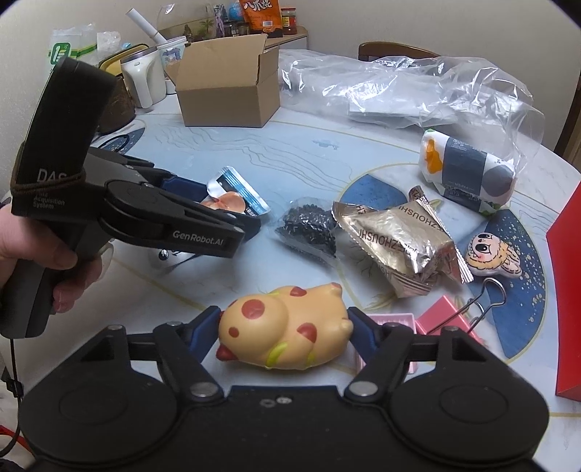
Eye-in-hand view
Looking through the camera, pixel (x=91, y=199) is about 106 millimeters away.
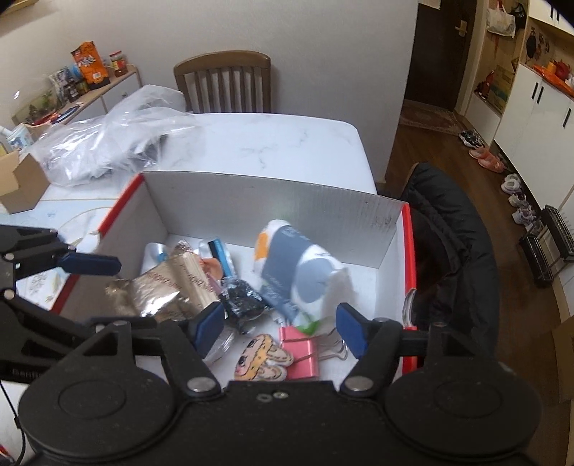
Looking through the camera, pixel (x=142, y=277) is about 209 millimeters away.
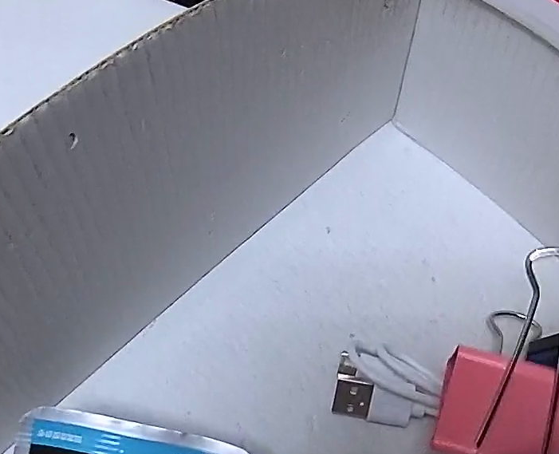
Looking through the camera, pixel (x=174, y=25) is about 131 millimeters away.
